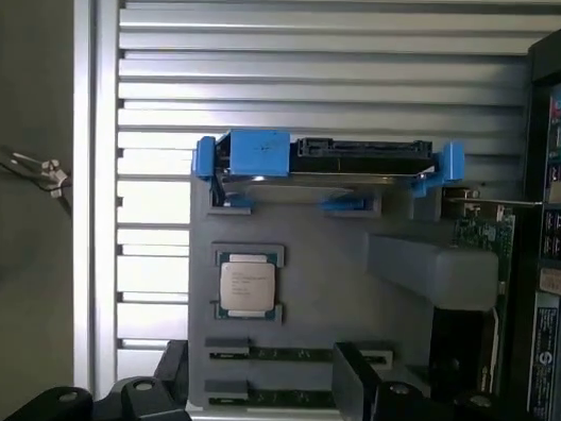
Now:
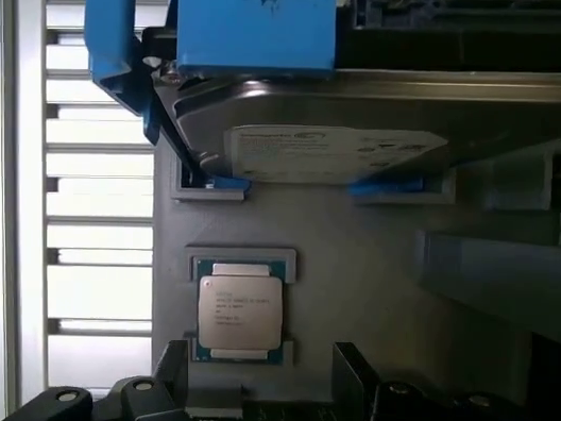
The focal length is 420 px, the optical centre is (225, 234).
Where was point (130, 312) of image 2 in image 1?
[173, 287]
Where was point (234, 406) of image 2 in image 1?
[243, 346]
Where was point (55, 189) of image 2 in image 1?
[121, 205]
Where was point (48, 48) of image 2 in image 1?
[119, 111]
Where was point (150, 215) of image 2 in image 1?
[188, 222]
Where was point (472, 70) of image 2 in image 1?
[344, 172]
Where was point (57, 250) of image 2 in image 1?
[122, 246]
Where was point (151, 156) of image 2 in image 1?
[188, 183]
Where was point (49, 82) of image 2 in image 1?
[120, 133]
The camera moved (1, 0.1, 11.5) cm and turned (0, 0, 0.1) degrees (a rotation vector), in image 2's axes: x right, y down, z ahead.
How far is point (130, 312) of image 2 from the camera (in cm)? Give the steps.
Match in image 1: (173, 287)
Lens distortion: small
Corrected for the turn = (173, 287) rotated by (0, 0, -0.1) degrees = (173, 287)
Disparity in x = 173 - 130 = 43 px
Pixels from centre = 173 - 225 = -52 px
Depth = (focal length * move right - pixels from centre * move ahead) / disparity = (420 * 1 - (-52) * 11.5) / 43 = (420 - (-598)) / 43 = 1018 / 43 = 23.7 cm
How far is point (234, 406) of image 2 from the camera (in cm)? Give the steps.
Match in image 1: (243, 346)
Lens distortion: small
Corrected for the turn = (243, 346) rotated by (0, 0, -0.1) degrees = (243, 346)
Disparity in y = 346 - 406 = -60 px
Pixels from centre = 346 - 234 = 112 px
Depth = (focal length * move down - pixels from centre * move ahead) / disparity = (420 * 0.1 - 112 * 11.5) / (-60) = (42 - 1288) / (-60) = -1246 / (-60) = 20.8 cm
